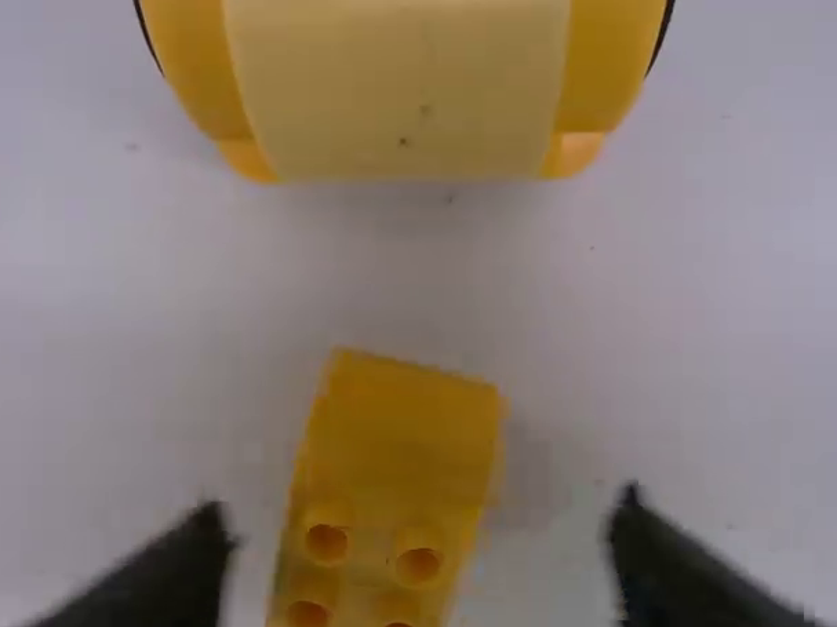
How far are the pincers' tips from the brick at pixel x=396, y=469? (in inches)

Something like 0.6 in.

